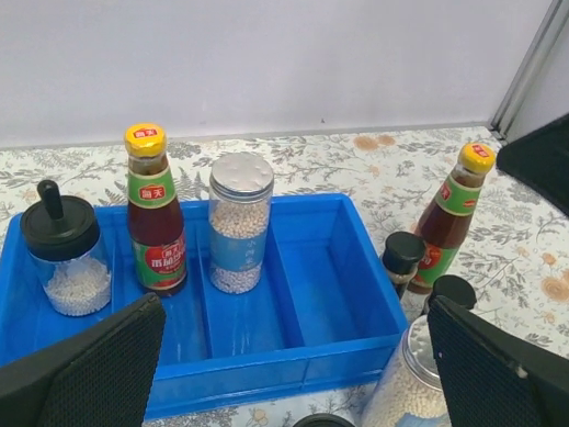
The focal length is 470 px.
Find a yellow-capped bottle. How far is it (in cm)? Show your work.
Location: (443, 226)
Opposite edges: (426, 207), (468, 228)
Apparent size = √((468 - 426)² + (228 - 207)²) = 47 px
Physical size ≈ 4.9 cm
Depth = focal length · physical size / apparent size = 470 · 4.9 / 47 = 49.0 cm
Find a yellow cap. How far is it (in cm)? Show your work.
Location: (146, 138)
Opposite edges: (125, 139), (164, 139)
Apparent size = 164 - 125 = 39 px
Physical size ≈ 3.0 cm
Depth = focal length · physical size / apparent size = 470 · 3.0 / 39 = 36.2 cm
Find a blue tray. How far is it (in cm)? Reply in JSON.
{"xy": [320, 349], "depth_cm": 39.9}
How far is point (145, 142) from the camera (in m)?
0.38
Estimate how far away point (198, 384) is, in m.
0.39
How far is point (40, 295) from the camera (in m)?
0.47
